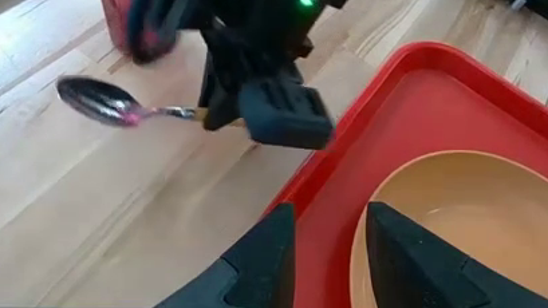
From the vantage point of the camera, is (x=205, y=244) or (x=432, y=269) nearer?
(x=432, y=269)

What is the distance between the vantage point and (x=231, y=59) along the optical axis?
265 mm

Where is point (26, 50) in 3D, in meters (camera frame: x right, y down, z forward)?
(-0.214, -0.090, 0.382)

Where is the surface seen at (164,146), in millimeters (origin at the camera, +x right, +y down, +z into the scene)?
(-90, -6, 362)

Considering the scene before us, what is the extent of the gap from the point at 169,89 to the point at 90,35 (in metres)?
0.091

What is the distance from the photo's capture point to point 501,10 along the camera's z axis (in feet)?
1.816

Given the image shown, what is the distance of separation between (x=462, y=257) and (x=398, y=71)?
0.393 m

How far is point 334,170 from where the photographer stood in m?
0.380

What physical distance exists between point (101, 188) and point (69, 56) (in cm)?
13.2

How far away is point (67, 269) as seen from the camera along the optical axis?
0.303 m

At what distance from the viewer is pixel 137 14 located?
236mm

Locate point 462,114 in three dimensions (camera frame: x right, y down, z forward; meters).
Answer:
(0.199, -0.041, 0.444)

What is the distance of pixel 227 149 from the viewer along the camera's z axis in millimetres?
372

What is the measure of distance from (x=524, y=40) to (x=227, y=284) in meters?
0.590

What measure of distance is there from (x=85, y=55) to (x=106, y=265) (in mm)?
192

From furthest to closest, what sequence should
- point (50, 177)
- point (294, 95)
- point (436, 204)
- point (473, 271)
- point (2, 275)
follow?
point (436, 204), point (50, 177), point (2, 275), point (294, 95), point (473, 271)

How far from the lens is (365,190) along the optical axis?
1.234ft

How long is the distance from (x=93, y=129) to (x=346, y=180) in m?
0.215

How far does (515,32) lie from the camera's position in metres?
0.534

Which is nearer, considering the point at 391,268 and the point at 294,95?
the point at 391,268

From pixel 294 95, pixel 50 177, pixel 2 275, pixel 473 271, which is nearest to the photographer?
pixel 473 271

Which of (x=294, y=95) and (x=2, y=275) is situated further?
(x=2, y=275)

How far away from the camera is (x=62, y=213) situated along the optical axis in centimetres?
32.0
